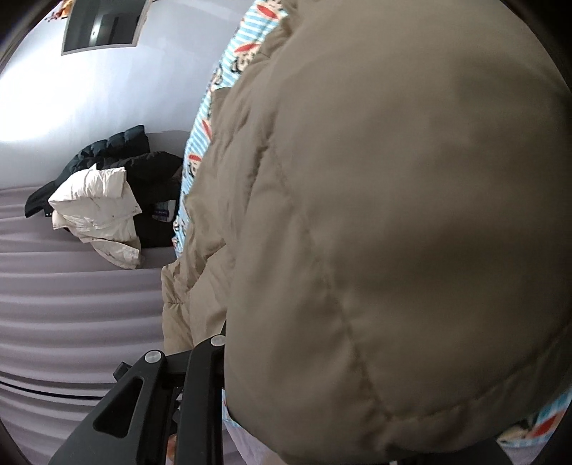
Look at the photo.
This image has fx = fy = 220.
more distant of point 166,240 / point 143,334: Point 166,240.
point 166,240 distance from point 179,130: 68 cm.
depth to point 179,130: 112 cm.
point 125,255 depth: 99 cm.
